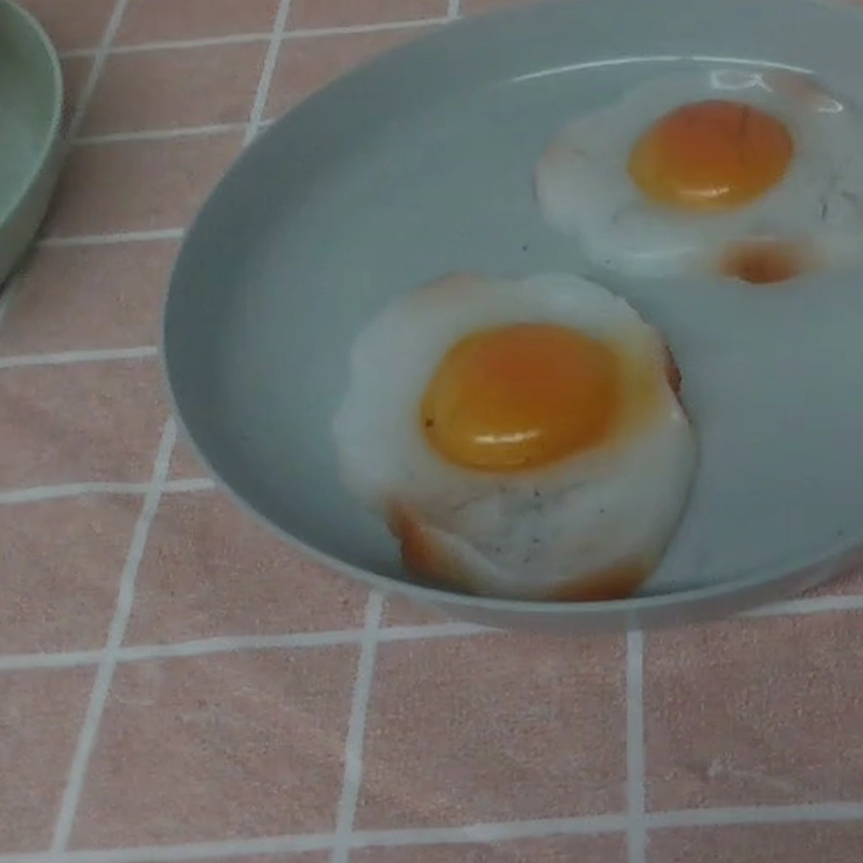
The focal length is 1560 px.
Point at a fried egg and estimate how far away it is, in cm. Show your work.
Pixel: (510, 428)
Opposite edges: (333, 437), (692, 437)
Span in pixels = 692 - 333 = 359 px
Real span ~ 7.0 cm
Depth = focal length * real span / span in pixels = 1560 * 7.0 / 359 = 30.4 cm
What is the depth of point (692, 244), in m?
0.33
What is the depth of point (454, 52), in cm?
38.1
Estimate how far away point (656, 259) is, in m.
0.33
